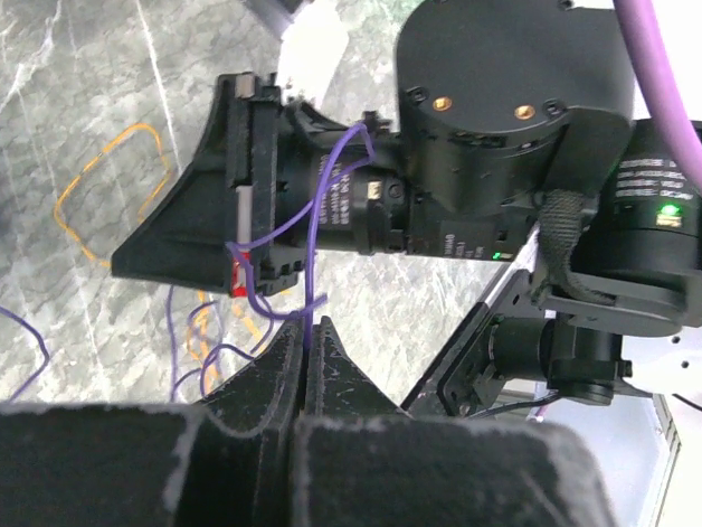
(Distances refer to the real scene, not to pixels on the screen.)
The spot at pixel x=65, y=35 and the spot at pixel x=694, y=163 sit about 0.31 metres from each other.
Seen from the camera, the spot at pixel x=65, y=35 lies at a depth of 0.27 metres.
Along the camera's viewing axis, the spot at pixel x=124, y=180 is 0.29 metres out.
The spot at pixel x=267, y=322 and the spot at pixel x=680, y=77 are 0.51 metres apart.
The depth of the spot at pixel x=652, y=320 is 0.19 metres.
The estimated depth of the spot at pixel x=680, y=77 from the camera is 0.53 metres.
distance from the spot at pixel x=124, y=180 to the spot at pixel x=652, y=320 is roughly 0.28 metres
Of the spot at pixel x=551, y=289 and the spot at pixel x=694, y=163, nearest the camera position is the spot at pixel x=694, y=163.
